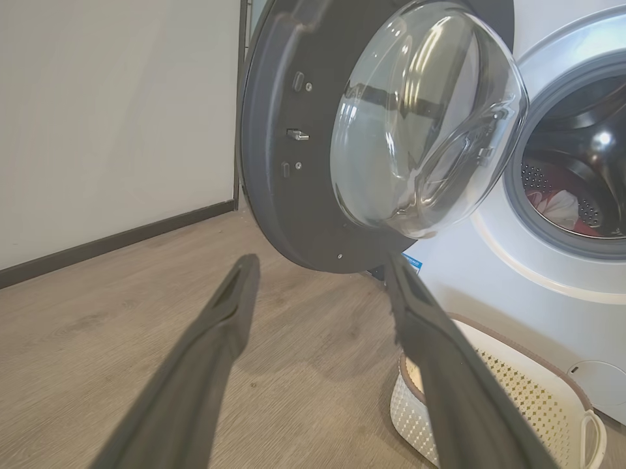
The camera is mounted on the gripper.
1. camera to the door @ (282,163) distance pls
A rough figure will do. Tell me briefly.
Close to 0.32 metres.
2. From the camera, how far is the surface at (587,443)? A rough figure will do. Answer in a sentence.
It's 0.44 metres away.
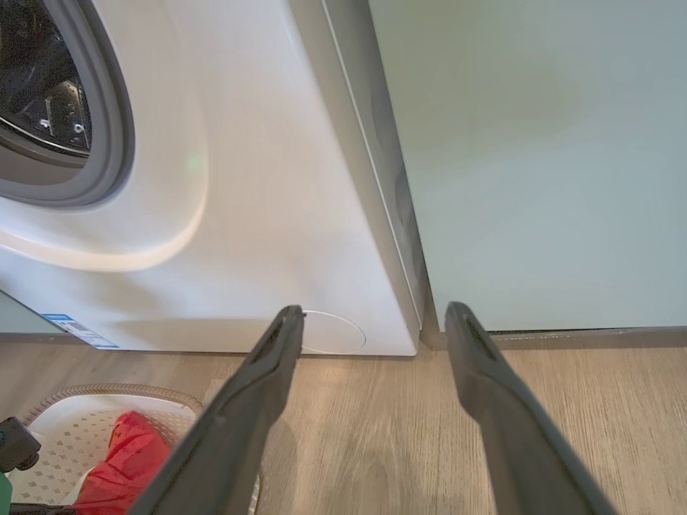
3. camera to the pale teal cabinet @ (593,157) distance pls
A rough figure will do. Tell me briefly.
Close to 0.20 metres.
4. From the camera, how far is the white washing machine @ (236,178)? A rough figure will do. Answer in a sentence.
It's 0.27 metres away.
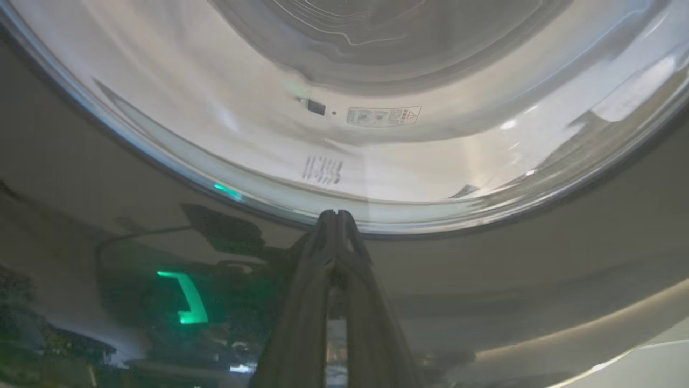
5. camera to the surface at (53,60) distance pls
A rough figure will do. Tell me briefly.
Close to 0.26 metres.
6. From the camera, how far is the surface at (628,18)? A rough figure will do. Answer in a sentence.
It's 0.19 metres away.
